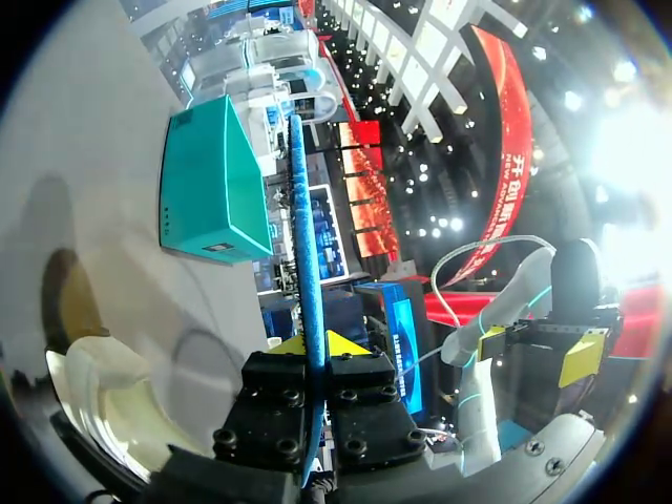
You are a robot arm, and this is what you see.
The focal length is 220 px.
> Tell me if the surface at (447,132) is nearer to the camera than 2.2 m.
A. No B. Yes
A
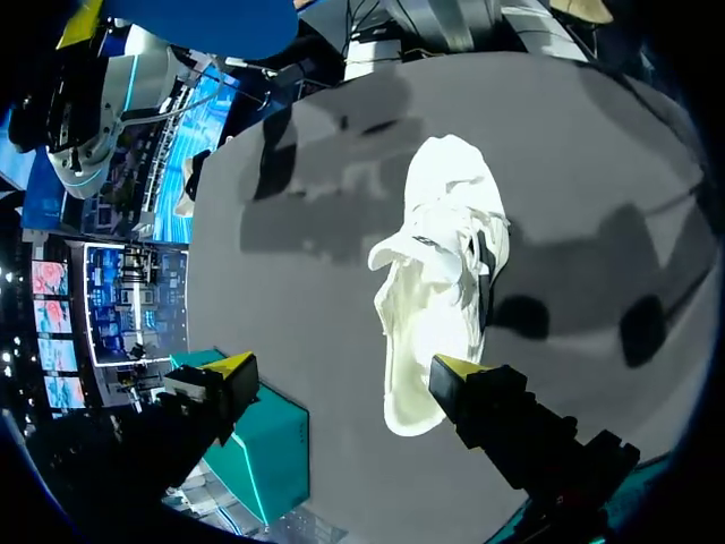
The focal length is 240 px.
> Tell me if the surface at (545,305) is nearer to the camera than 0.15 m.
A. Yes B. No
B
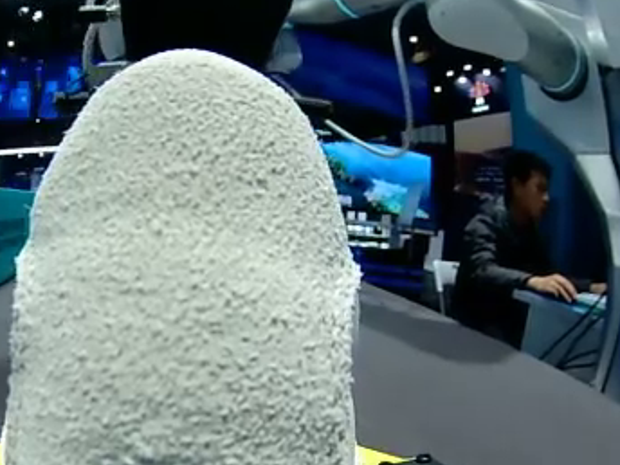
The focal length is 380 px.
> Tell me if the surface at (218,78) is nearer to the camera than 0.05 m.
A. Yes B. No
B
